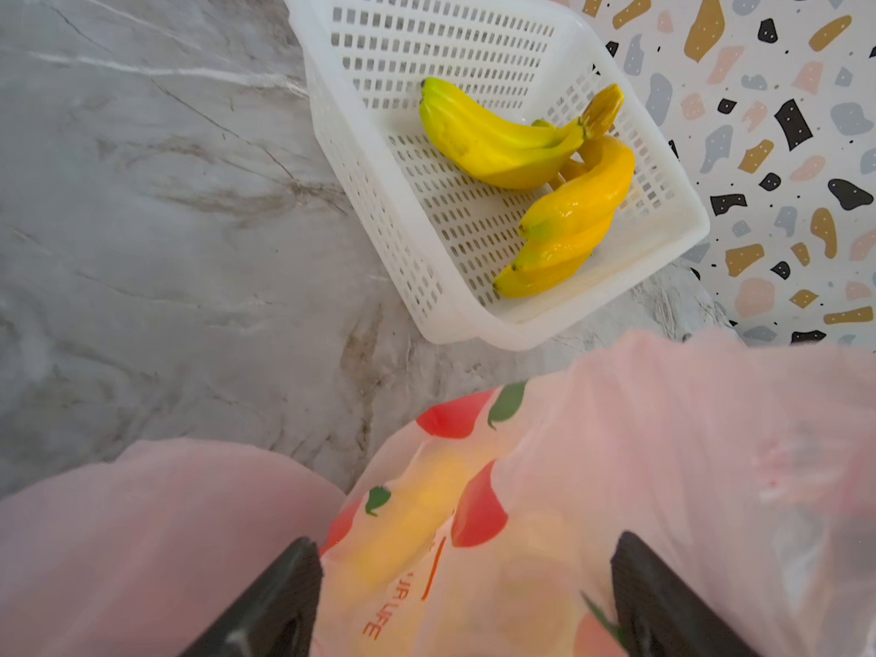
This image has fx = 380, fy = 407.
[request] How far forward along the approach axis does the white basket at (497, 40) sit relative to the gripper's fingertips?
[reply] approx. 37.1 cm
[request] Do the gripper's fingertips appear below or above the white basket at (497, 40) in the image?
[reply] below
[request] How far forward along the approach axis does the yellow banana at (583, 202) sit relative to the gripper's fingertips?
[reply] approx. 23.7 cm
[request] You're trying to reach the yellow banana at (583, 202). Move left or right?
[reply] right
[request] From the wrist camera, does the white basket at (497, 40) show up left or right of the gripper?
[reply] right
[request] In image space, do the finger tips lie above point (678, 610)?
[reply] yes
